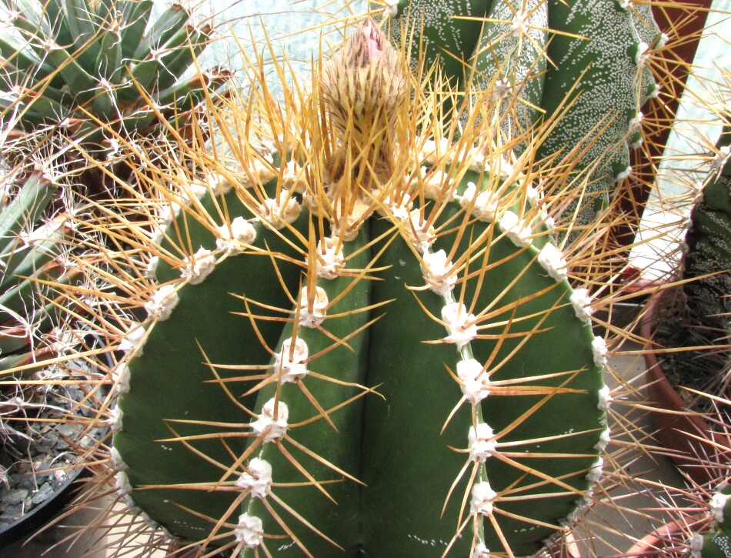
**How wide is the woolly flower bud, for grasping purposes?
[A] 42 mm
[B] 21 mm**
[B]

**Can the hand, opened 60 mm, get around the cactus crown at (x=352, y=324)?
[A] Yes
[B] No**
[B]

